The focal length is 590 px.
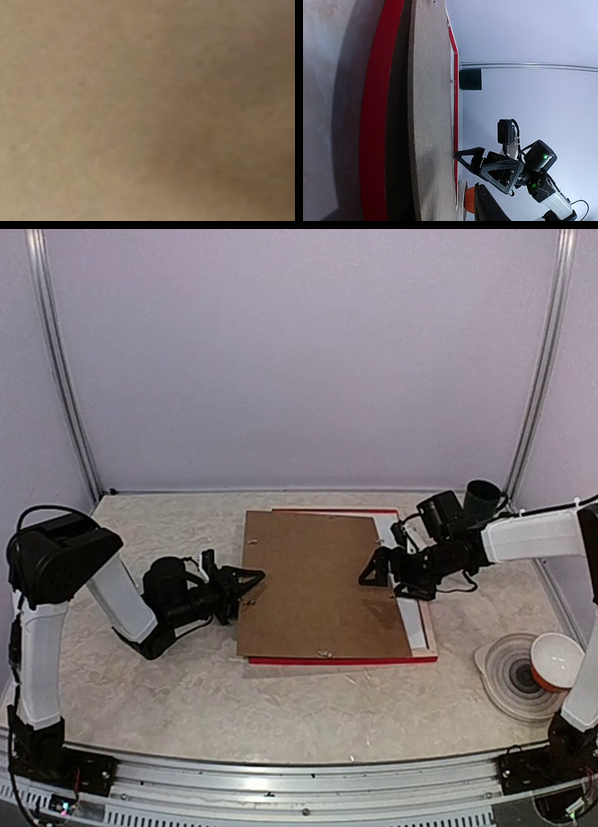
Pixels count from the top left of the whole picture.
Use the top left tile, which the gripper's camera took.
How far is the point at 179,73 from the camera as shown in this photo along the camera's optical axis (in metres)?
0.128

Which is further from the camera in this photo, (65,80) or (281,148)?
(65,80)

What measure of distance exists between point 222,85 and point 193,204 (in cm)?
2.7

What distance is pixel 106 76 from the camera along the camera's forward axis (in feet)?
0.446

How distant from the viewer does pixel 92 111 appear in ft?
0.455

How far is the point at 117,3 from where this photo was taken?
133 mm

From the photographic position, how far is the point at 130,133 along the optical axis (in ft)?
0.441

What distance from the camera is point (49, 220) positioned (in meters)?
0.148

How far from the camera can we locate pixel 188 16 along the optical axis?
12.5cm

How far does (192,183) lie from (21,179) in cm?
4.8

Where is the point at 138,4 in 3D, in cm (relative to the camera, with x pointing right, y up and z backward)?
(-0.2, 2.4, -13.0)

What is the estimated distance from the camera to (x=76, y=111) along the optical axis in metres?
0.141

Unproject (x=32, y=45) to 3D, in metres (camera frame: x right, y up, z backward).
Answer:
(-0.029, 0.016, -0.146)

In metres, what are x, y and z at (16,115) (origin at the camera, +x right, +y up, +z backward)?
(-0.034, -0.001, -0.150)

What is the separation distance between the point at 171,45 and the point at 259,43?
2.0 cm

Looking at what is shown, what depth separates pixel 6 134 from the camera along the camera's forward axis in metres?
0.153

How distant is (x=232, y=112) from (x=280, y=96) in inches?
0.44

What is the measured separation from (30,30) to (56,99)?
0.019 meters

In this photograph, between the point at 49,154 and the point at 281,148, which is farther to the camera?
the point at 49,154

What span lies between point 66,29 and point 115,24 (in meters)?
0.014
